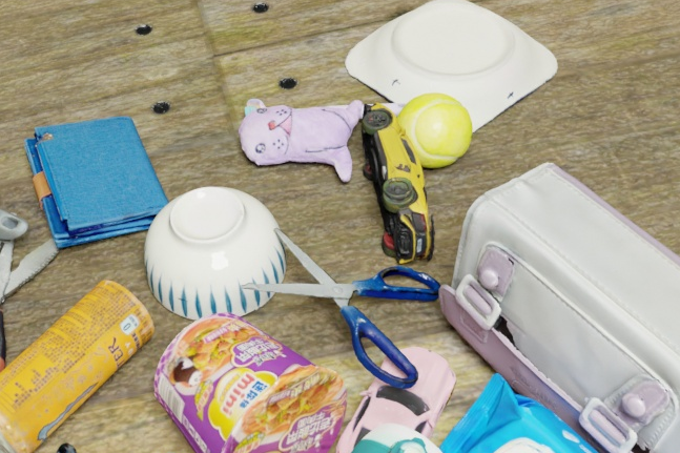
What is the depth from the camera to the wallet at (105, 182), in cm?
84.8
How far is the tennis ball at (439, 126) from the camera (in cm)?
82.9
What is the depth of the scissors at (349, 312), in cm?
71.3
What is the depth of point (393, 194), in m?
0.774
